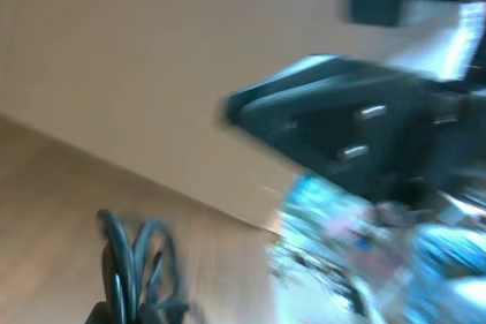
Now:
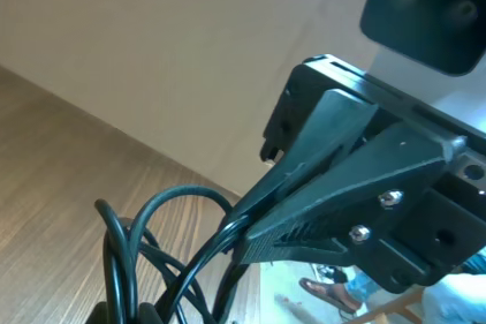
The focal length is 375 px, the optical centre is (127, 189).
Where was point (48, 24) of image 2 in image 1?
[51, 78]
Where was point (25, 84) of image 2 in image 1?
[33, 134]
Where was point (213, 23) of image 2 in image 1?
[203, 64]
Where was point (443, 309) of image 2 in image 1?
[460, 319]
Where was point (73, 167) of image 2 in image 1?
[86, 208]
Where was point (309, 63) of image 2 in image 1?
moved
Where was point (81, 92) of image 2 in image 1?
[85, 137]
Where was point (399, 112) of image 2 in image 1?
moved
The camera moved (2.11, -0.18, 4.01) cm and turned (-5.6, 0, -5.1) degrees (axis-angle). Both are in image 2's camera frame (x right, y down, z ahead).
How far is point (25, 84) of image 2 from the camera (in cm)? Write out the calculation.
In image 1: (33, 134)
Lens distortion: small
Without the rotation = (33, 134) rotated by (5.6, 0, 5.1) degrees = (38, 88)
Shift in x = 38 - 25 = 13 px
Pixels from centre = 38 - 127 = -89 px
Depth = (focal length * move right - pixels from centre * move ahead) / shift = (375 * 2.11 - (-89) * 4.01) / 13 = (791.25 - (-356.89)) / 13 = 1148.14 / 13 = 88.3 cm
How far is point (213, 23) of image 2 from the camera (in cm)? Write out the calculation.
In image 1: (203, 64)
Lens distortion: small
Without the rotation = (203, 64) rotated by (5.6, 0, 5.1) degrees = (219, 29)
Shift in x = 219 - 213 = 6 px, too small to triangulate
Depth ~ 73.2 cm
